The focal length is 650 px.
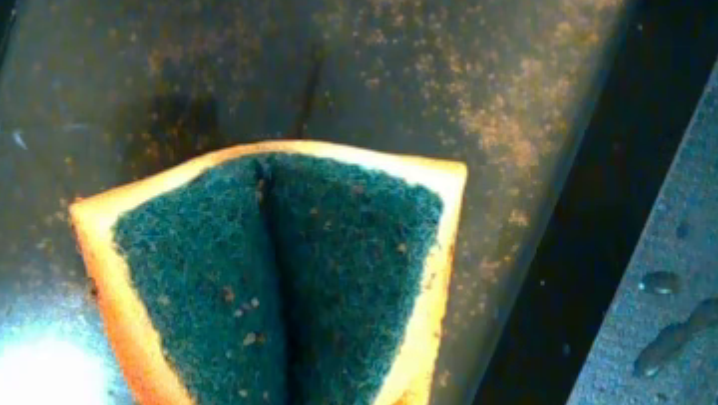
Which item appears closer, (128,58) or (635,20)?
(128,58)

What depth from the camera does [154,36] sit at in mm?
179

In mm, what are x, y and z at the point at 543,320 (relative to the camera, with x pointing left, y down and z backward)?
(-56, 37, -206)

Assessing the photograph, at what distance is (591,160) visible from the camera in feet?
0.702

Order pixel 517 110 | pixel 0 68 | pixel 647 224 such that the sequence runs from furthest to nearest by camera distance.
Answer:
pixel 517 110 > pixel 647 224 > pixel 0 68

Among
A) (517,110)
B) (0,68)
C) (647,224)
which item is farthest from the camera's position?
(517,110)

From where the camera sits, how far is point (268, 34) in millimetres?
189

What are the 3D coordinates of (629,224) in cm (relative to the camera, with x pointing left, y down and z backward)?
(-7.6, 0.7, -19.3)

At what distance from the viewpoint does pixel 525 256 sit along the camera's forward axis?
0.719 ft

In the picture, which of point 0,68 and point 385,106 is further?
point 385,106

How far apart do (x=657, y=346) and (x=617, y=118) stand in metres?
0.089

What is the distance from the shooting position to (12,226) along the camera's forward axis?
172 mm

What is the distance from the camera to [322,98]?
19.5cm

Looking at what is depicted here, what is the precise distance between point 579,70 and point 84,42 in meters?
0.152

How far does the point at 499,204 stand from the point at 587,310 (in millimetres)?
43

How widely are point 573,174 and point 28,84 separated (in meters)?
0.167

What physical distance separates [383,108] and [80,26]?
0.297 ft

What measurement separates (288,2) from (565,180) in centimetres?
10.5

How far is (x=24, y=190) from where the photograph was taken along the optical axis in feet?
0.566

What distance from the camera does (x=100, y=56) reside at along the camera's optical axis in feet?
0.576

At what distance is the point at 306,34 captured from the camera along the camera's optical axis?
19.2 cm

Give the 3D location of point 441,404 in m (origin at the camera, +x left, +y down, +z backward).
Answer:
(-0.027, 0.067, -0.217)

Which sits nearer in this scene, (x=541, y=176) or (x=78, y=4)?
(x=78, y=4)
